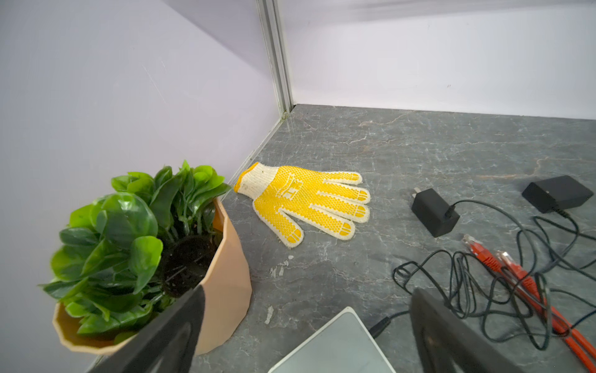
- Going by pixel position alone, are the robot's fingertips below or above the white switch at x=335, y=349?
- Above.
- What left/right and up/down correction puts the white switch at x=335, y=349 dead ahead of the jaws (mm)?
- Right: 36 mm, down: 148 mm.
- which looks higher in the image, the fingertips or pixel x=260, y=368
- The fingertips.
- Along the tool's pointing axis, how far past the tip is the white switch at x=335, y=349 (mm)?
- 58 mm.
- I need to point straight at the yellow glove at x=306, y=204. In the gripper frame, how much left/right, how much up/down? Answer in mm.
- Right: 12 mm, down: 92 mm.
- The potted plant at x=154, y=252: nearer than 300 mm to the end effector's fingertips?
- Yes.
